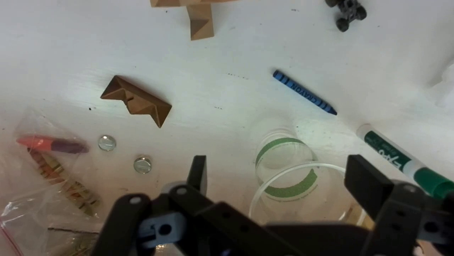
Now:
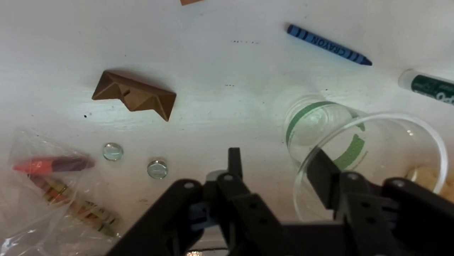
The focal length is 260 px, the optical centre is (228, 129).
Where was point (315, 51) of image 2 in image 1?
[293, 94]
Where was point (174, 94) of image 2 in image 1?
[170, 105]
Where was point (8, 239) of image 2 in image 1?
[11, 203]
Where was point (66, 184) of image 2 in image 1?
[60, 163]
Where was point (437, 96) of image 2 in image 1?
[379, 152]
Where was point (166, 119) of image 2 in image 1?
[159, 126]
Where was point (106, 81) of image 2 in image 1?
[115, 86]
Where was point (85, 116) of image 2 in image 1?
[90, 108]
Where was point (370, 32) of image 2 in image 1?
[339, 89]
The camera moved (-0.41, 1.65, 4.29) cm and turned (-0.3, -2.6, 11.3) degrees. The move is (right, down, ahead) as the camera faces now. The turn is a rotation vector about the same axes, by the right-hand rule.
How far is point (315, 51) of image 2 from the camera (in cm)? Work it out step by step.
Same point in image 1: (293, 94)
Lens distortion: small
Corrected for the turn = (293, 94) rotated by (0.3, 2.6, -11.3) degrees = (297, 79)
Disparity in y = 79 − 51 = 28 px
Pixels from centre = 79 − 129 = -50 px
Depth = (focal length × move down − pixels from centre × move ahead) ÷ disparity = (260 × 1.65 − (-50) × 4.29) ÷ 28 = (429 − (-214.5)) ÷ 28 = 643.5 ÷ 28 = 23.0 cm
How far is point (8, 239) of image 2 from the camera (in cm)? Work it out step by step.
Same point in image 1: (11, 203)
Lens distortion: small
Corrected for the turn = (11, 203) rotated by (0.3, 2.6, -11.3) degrees = (48, 237)
Disparity in x = 48 − 8 = 40 px
Pixels from centre = 48 − 228 = -180 px
Depth = (focal length × move right − pixels from centre × move ahead) ÷ disparity = (260 × (-0.41) − (-180) × 4.29) ÷ 40 = (-106.6 − (-772.2)) ÷ 40 = 665.6 ÷ 40 = 16.6 cm
